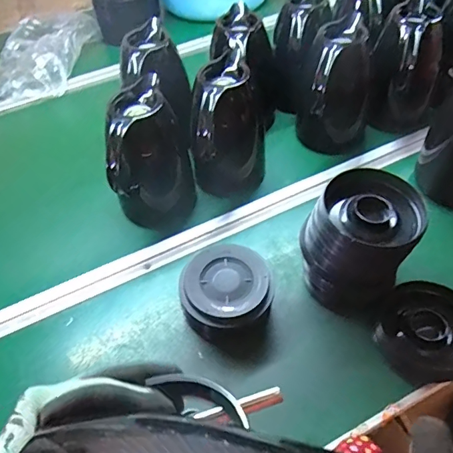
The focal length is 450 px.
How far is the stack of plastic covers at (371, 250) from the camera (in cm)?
58.5
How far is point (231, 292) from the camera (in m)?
0.57
